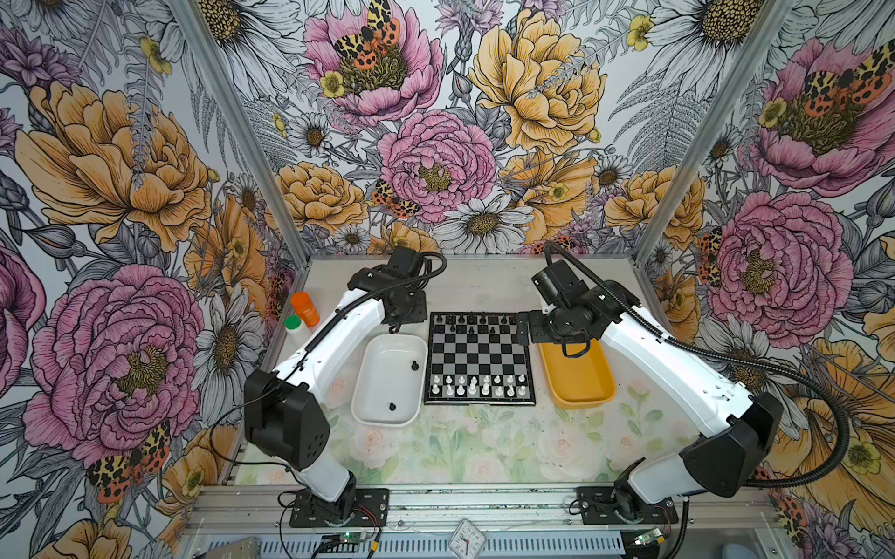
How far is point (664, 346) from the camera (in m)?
0.476
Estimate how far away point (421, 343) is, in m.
0.954
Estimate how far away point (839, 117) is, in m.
0.632
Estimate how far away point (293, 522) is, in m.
0.731
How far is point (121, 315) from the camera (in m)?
0.599
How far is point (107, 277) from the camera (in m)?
0.574
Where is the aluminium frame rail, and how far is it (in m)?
(244, 509), 0.763 m
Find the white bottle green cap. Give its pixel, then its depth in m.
(296, 332), 0.950 m
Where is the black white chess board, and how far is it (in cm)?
(471, 358), 98.1 cm
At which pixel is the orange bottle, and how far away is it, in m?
(303, 303), 0.994 m
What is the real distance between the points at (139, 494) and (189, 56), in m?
0.871
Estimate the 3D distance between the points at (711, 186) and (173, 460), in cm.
141.1
